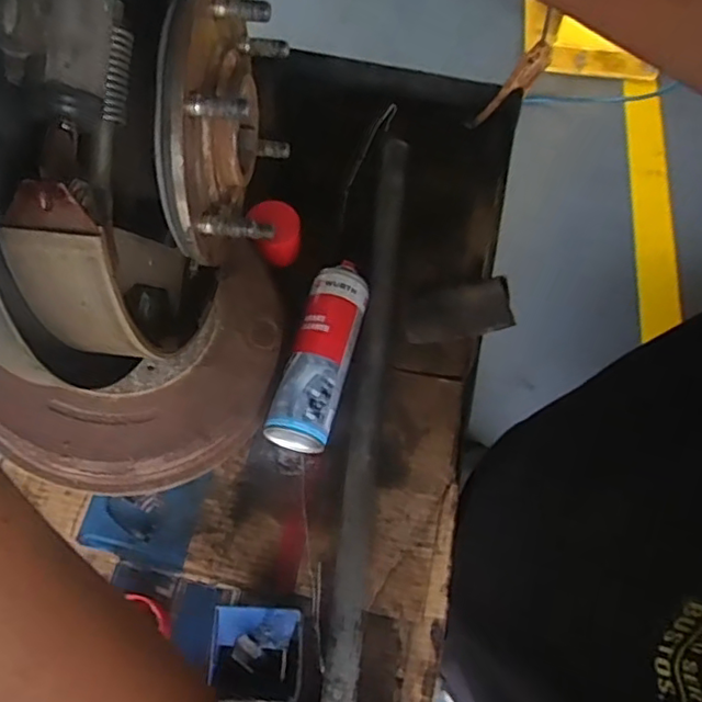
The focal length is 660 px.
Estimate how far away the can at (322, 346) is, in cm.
71.1
